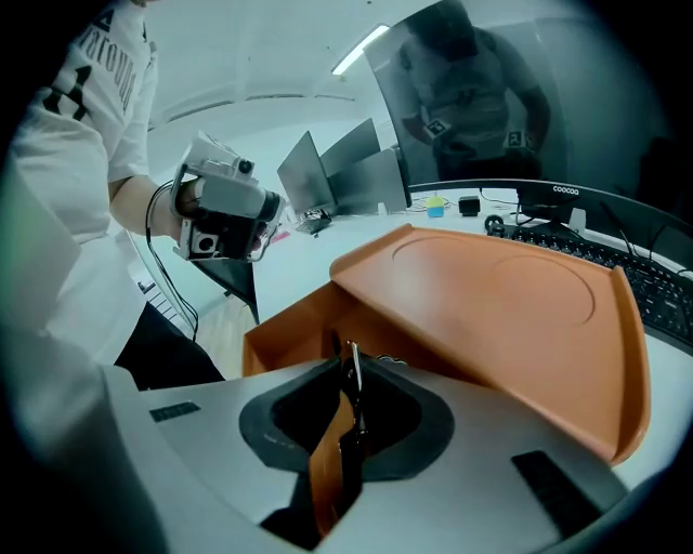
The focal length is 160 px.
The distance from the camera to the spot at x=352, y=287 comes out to 15 centimeters.
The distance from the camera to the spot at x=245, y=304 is 220 centimeters.
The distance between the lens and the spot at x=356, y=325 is 19 centimeters.
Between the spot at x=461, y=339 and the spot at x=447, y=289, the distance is 4 centimeters.
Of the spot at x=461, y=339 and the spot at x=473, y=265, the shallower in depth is the spot at x=461, y=339.
